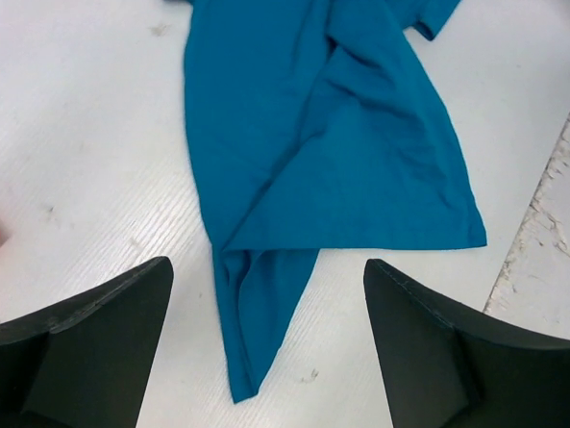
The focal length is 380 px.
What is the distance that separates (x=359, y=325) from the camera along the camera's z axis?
1.208 feet

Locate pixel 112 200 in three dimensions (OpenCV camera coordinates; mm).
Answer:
(-150, -12, 325)

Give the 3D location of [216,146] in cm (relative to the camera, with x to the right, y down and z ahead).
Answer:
(-6.4, -6.2, 35.1)

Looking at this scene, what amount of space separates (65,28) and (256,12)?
0.581ft

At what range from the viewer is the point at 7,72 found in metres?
0.32

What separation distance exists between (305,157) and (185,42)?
16.0 cm

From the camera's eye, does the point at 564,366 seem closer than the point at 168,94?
Yes

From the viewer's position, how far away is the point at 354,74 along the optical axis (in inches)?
14.43

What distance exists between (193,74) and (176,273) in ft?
0.61

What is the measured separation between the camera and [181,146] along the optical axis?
1.138ft

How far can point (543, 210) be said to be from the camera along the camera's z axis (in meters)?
0.45

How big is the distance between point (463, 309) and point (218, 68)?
0.33m

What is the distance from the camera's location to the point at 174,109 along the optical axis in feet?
1.15

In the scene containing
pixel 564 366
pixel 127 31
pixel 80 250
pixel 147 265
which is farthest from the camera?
pixel 127 31

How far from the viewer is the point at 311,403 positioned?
0.35 m

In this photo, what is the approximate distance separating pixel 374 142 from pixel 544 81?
26.6 cm

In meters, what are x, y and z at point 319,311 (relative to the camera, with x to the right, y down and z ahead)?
(0.033, 0.094, 0.360)

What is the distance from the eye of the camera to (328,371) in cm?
35.4

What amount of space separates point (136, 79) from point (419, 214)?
0.31 metres

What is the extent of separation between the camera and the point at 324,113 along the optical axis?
14.20 inches

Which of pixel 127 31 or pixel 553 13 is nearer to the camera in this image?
pixel 127 31

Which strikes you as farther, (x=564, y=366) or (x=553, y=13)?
(x=553, y=13)

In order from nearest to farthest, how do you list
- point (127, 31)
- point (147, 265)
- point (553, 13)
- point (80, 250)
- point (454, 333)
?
point (454, 333) < point (147, 265) < point (80, 250) < point (127, 31) < point (553, 13)
